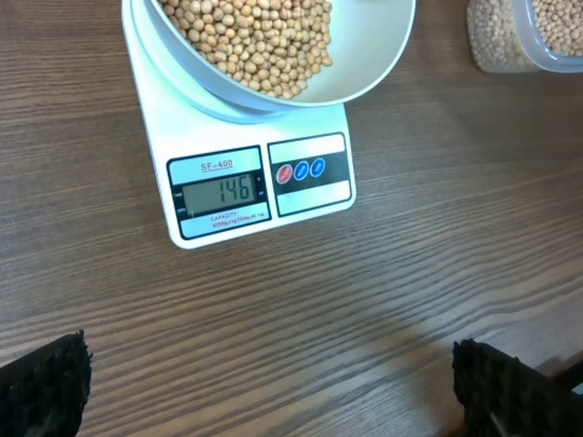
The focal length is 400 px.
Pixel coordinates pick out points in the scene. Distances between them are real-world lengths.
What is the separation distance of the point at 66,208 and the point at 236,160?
114 mm

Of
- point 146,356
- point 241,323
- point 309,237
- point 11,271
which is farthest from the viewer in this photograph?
point 309,237

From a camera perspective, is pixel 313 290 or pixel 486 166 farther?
pixel 486 166

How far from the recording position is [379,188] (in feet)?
1.160

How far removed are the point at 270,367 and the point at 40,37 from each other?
0.913 feet

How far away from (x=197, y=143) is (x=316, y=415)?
236mm

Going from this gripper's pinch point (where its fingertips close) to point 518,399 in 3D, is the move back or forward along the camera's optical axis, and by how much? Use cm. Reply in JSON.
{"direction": "back", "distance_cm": 1.8}

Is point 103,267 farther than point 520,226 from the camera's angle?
No

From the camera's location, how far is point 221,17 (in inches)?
9.01

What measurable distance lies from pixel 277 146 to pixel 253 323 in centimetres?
13.5

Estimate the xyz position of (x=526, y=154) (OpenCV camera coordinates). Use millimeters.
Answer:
(260, -71, 441)

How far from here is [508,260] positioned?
426 millimetres

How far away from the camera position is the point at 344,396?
33.5 centimetres

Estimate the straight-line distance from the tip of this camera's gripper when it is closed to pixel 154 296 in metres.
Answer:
0.199

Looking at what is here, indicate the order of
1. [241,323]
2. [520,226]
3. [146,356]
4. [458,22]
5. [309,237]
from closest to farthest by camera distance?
[146,356] → [241,323] → [309,237] → [458,22] → [520,226]

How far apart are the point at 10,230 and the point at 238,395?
0.192 metres

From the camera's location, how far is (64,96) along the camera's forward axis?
24.8 centimetres

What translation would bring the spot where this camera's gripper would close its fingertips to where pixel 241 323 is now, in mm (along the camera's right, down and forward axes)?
(-35, 45, 202)

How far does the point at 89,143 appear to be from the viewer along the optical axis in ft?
0.833

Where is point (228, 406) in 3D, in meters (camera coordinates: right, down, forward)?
(-0.047, 0.140, 0.292)

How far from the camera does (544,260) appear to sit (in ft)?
1.481

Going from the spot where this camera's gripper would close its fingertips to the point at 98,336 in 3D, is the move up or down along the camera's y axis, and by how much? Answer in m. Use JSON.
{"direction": "down", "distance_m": 0.044}

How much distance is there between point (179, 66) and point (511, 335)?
16.55 inches

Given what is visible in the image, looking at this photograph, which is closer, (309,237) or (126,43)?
(126,43)

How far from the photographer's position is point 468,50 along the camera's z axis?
0.404 m

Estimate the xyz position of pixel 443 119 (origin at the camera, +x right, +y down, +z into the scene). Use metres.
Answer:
(0.149, -0.097, 0.388)

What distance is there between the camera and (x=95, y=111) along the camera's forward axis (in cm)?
25.6
